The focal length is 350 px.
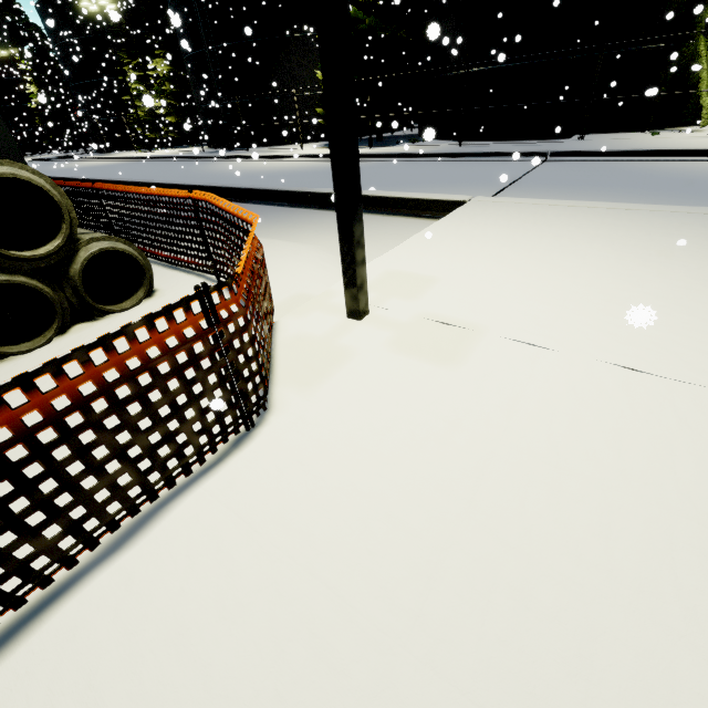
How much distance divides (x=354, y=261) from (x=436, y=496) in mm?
2172

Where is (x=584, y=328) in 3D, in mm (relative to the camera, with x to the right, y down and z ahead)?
(2105, -237, 3230)

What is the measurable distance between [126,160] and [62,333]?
102 feet

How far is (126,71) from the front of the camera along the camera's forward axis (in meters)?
32.2

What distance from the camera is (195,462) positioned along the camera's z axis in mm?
2264

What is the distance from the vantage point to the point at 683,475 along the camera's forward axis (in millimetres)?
1976

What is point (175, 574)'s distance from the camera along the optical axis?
176 cm

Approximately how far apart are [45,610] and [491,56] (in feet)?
72.8

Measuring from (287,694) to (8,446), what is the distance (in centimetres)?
147

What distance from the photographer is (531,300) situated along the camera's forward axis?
3.74 metres

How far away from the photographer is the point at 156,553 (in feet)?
6.09

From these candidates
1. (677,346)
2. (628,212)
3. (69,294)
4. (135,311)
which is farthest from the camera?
(628,212)

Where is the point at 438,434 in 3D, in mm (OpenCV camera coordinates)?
(567, 537, 2371)

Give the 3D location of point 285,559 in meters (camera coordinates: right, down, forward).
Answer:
(-0.34, 1.03, 1.77)

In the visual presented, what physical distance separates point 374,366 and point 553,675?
208cm

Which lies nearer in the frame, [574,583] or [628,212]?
[574,583]

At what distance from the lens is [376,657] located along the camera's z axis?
144 cm

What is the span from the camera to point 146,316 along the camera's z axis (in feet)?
5.74

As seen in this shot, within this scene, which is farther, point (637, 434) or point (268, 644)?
point (637, 434)

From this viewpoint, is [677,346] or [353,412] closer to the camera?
[353,412]

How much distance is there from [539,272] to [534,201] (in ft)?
11.7

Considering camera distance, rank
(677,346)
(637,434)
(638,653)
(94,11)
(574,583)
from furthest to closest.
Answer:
(94,11) → (677,346) → (637,434) → (574,583) → (638,653)

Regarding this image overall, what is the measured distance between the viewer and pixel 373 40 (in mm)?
18453
